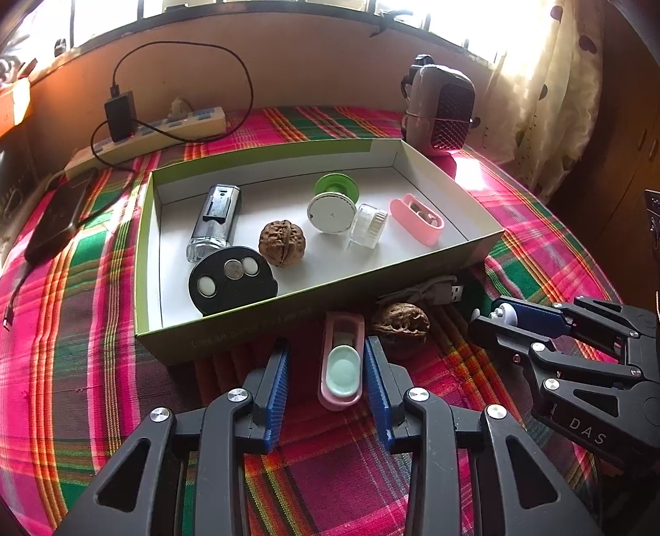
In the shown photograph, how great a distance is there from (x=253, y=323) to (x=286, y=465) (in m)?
0.066

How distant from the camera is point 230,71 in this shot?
1.090ft

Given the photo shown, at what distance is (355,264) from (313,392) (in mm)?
86

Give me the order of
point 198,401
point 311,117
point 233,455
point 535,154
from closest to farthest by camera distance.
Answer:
point 233,455
point 198,401
point 311,117
point 535,154

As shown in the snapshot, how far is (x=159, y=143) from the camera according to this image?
10.55 inches

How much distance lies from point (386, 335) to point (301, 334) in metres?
0.044

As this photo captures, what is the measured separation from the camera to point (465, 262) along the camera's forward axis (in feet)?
0.570

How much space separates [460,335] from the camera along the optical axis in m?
0.145

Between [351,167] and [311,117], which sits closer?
[351,167]

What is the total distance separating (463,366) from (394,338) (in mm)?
55

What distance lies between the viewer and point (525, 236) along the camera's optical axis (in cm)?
23.4

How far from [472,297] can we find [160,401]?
202mm

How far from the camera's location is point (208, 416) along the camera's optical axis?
0.064 m

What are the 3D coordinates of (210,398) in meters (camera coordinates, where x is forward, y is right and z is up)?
(0.104, -0.056, -0.061)

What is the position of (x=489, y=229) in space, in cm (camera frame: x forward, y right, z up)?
(18.3, 12.8, 3.2)

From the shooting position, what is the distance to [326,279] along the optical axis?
15.9 cm

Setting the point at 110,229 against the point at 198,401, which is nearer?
the point at 198,401

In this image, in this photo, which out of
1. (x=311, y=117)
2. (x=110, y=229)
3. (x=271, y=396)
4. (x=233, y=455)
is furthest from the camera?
(x=311, y=117)

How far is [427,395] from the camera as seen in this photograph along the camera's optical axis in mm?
75

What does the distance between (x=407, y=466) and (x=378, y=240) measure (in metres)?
0.136

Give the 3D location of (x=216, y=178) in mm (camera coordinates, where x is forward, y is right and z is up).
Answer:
(196, -94, 74)

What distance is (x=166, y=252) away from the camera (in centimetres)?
15.5

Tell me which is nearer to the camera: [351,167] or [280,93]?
[351,167]
